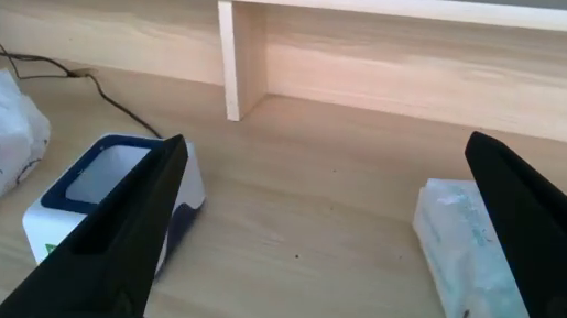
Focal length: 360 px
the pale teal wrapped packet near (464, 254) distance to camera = 24.8 cm
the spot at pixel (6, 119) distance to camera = 43.4 cm
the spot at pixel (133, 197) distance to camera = 9.2 cm
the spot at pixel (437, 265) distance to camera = 27.9 cm
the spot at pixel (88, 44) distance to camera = 63.5 cm
